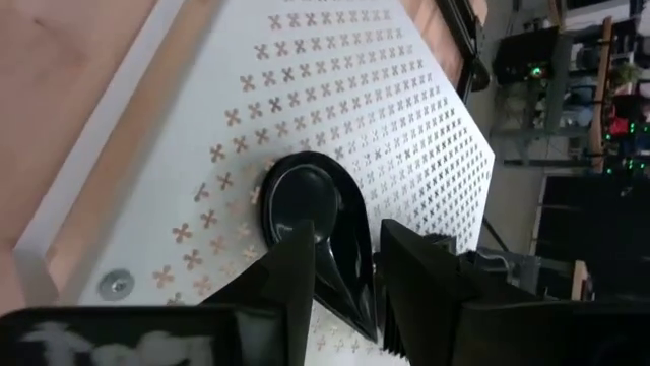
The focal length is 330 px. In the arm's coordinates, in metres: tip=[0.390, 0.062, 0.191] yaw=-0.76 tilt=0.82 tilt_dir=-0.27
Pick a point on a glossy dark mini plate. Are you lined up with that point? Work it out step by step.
Glossy dark mini plate: pixel (310, 189)
Going straight down, the gripper lands at: (273, 223)
Offset right in the picture ≈ 0.018 m
Offset up in the picture ≈ 0.014 m
Picture right, in the arm's axes = (cos(yaw), sin(yaw)) = (cos(-0.76), sin(-0.76)) = (0.725, -0.689)
Picture up, in the arm's axes = (-sin(yaw), cos(yaw)) = (0.689, 0.725)
Move = offset right * picture right + offset up * picture up = 0.018 * (0.725, -0.689) + 0.014 * (0.689, 0.725) = (0.023, -0.002) m
Goal = tip + move = (0.390, 0.062) + (0.023, -0.002) = (0.413, 0.060) m
Distance to move = sqrt(0.023^2 + (-0.002)^2) = 0.023 m
Lined up (within 0.02 m)? 0.023 >= 0.02, so no
